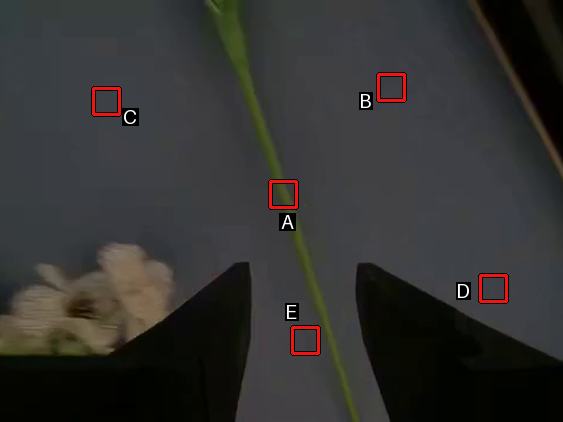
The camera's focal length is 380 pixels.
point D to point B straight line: 10 centimetres.
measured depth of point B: 14 centimetres.
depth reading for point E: 16 centimetres.
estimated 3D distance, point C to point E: 12 centimetres.
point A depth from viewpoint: 14 centimetres.
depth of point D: 16 centimetres.
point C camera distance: 13 centimetres.
